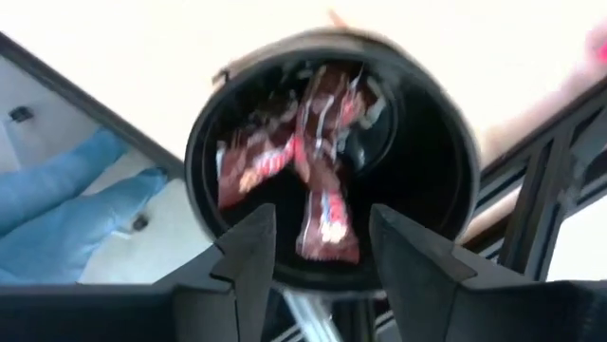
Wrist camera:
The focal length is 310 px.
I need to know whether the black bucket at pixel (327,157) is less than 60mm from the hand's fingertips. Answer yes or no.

No

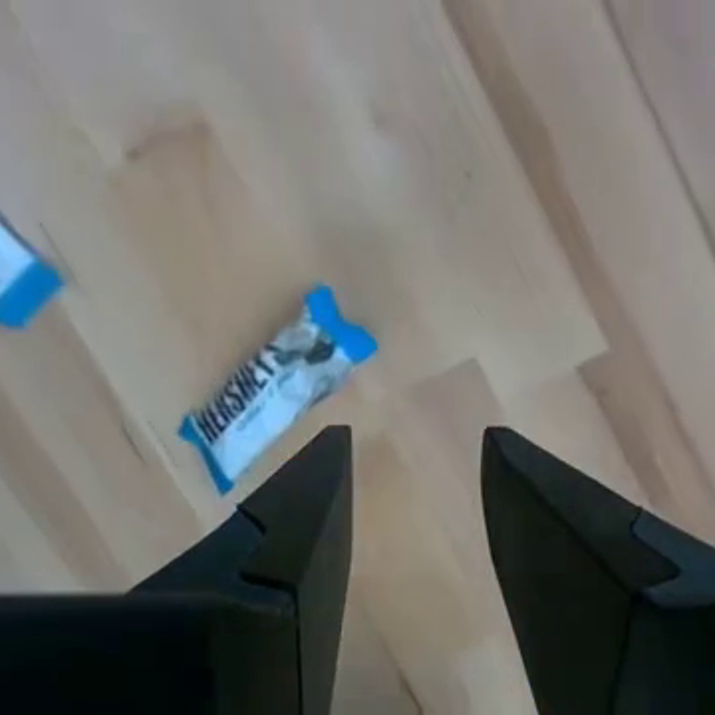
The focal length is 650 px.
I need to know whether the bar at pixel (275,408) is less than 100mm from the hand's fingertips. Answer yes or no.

No

